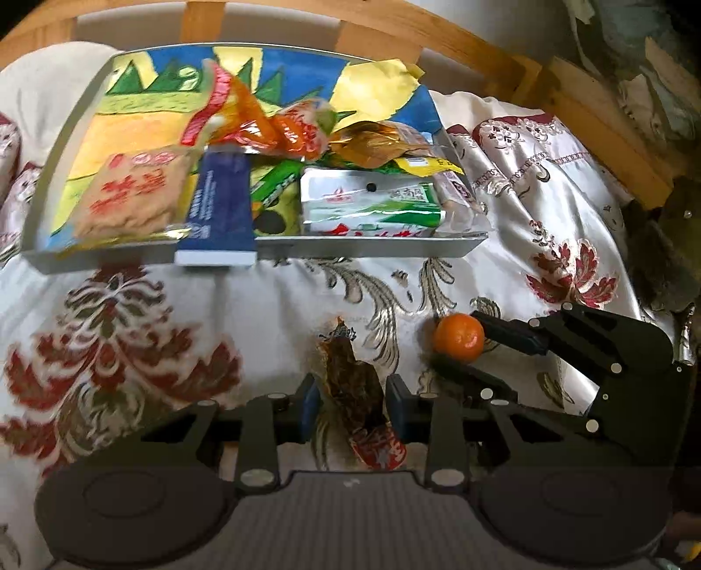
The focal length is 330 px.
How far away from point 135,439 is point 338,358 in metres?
0.107

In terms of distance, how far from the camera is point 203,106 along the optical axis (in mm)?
162

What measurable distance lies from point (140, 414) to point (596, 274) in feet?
1.255

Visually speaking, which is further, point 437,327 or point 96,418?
point 437,327

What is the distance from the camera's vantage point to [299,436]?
9.3cm

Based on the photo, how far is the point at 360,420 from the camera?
0.459 feet

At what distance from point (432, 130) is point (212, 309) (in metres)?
0.264

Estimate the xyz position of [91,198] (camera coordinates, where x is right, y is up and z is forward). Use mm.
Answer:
(-162, 66, 145)

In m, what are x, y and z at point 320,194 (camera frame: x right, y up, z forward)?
(-0.021, 0.070, 0.199)

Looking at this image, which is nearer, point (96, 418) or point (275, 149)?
point (96, 418)

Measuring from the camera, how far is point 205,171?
18.7 centimetres

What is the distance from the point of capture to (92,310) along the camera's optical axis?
0.480ft

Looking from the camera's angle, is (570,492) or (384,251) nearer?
(570,492)

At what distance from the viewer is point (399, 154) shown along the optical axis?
0.181 meters

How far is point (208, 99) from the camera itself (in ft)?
0.524

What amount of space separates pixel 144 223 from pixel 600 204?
1.436 feet

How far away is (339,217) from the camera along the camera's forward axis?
0.197 m

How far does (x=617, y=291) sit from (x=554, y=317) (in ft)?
0.504

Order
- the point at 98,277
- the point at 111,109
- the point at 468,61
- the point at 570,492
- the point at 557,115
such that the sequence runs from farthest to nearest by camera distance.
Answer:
the point at 557,115, the point at 468,61, the point at 111,109, the point at 98,277, the point at 570,492

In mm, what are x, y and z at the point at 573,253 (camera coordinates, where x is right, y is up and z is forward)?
(220, 51, 267)

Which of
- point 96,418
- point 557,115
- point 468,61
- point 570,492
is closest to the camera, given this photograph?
point 570,492

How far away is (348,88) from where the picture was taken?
305 millimetres

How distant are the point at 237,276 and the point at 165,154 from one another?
0.109 m
